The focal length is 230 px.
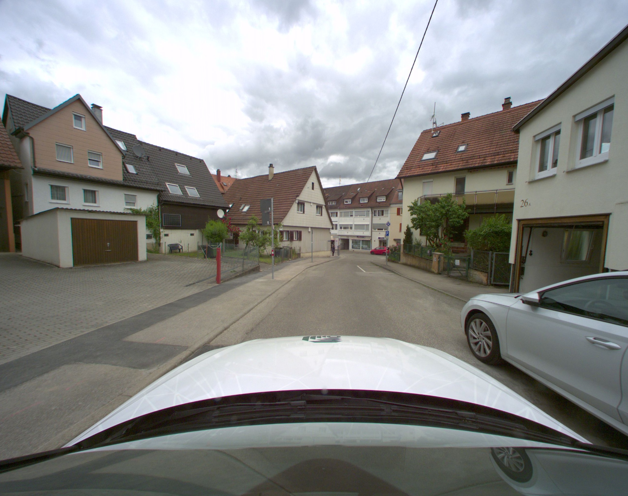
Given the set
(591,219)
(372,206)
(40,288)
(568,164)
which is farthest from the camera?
(372,206)

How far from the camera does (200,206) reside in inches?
908

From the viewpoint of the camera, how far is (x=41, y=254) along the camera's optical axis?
1104 centimetres

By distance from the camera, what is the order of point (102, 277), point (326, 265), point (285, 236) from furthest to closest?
point (285, 236), point (326, 265), point (102, 277)

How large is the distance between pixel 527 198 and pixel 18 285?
16.6 meters

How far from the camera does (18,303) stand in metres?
5.68

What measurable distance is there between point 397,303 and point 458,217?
11.4 metres

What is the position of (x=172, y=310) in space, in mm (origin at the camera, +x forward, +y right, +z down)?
(5273, -3283, 1405)

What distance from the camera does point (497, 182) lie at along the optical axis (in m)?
16.2

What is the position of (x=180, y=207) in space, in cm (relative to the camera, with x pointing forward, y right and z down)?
(2171, -1274, -356)

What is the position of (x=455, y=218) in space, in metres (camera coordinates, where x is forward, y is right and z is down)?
(14.62, 8.52, -1.71)

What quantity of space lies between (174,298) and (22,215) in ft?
59.7

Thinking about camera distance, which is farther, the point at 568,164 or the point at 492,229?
the point at 492,229

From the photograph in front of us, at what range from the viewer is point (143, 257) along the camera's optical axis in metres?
12.7

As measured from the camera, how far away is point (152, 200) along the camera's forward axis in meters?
19.6

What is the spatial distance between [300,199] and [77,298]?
784 inches

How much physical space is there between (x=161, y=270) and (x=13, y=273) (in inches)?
185

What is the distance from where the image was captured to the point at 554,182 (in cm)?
677

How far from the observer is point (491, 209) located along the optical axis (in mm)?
15480

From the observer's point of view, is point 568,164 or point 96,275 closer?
point 568,164

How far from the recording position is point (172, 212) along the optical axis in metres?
21.0

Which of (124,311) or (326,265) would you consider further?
(326,265)

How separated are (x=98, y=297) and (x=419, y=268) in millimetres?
16403
